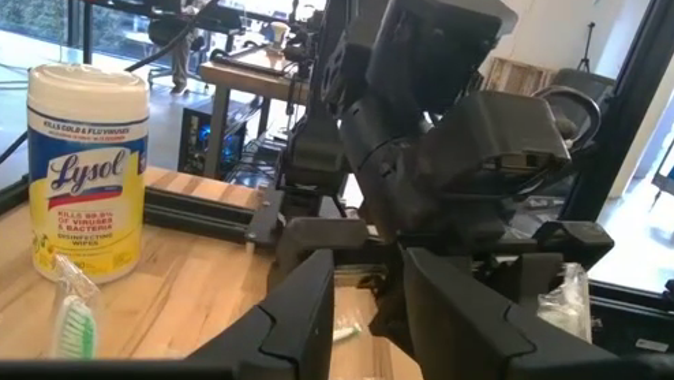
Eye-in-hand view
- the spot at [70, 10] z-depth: 13.5 ft
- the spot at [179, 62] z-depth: 12.0 ft
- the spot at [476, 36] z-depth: 0.7 ft
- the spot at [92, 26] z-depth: 13.3 ft
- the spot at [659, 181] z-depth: 13.2 ft
